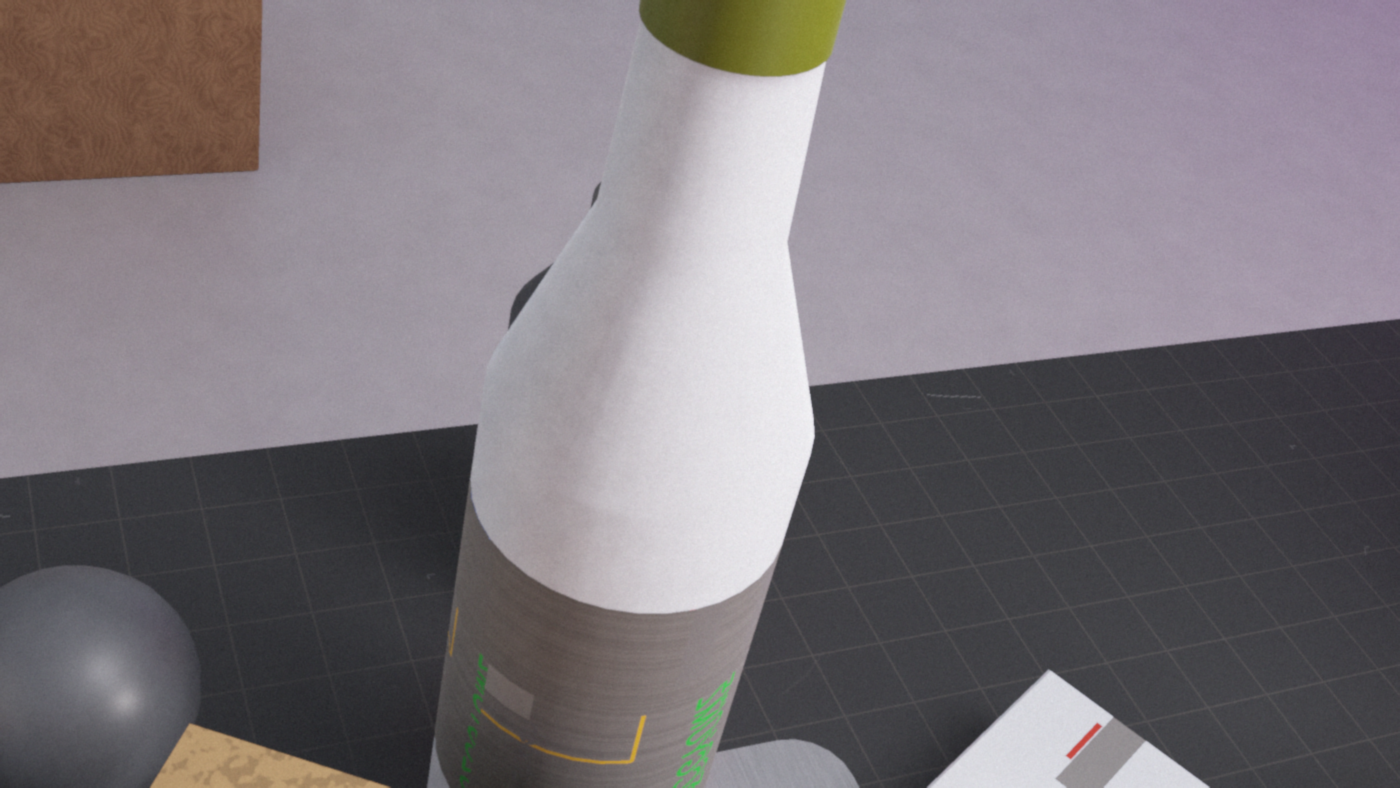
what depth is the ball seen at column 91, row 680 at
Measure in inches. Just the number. 13.3
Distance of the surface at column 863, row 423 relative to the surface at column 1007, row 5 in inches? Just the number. 85.6
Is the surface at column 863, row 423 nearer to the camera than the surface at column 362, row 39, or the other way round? surface at column 863, row 423
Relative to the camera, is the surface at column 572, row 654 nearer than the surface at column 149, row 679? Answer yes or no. yes
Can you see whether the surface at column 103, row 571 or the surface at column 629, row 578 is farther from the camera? surface at column 103, row 571
